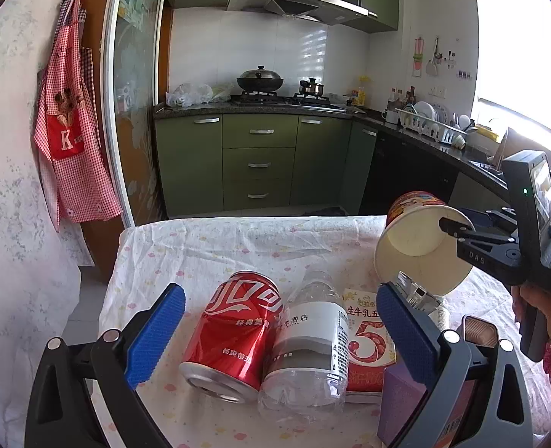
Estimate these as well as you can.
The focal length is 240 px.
Operator: What distance separates the point at (250, 190) from the point at (143, 133)?
A. 77.8 centimeters B. 47.8 centimeters
Robot: A. 77.8 centimeters
Operator: how far between the point at (253, 269) and the point at (239, 371)
A. 16.8 centimeters B. 10.8 centimeters
Robot: A. 16.8 centimeters
Operator: Of the two, the point at (117, 116) and the point at (174, 40), which one is farther back?
A. the point at (174, 40) B. the point at (117, 116)
Robot: A. the point at (174, 40)
